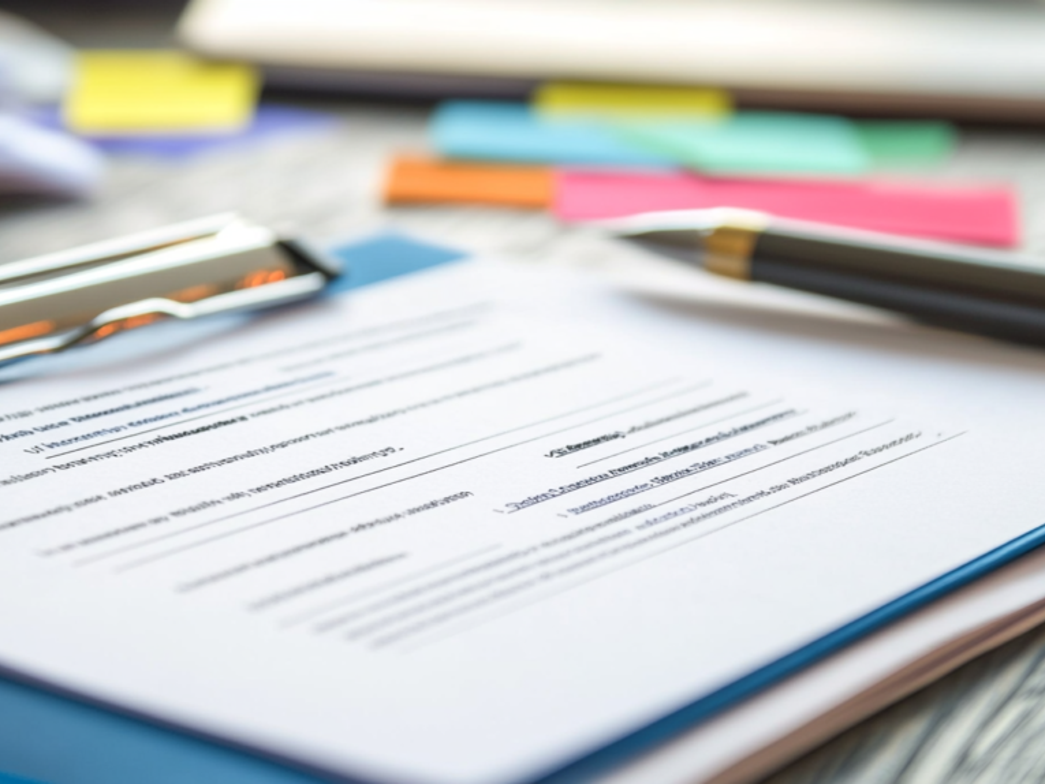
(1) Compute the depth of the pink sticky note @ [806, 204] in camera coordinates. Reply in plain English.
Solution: 39.6 cm.
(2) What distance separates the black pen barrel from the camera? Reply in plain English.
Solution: 32.4 cm from the camera.
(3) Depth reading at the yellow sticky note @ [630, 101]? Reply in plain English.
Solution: Roughly 46.2 cm from the viewpoint.
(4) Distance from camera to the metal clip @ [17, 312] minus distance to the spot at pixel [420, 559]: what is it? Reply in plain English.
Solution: The metal clip @ [17, 312] is 4.9 cm farther back.
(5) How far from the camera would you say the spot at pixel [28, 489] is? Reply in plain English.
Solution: Close to 27.5 cm.
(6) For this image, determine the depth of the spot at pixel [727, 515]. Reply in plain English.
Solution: Approximately 27.2 cm.
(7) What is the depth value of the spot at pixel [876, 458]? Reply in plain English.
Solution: About 28.5 cm from the camera.
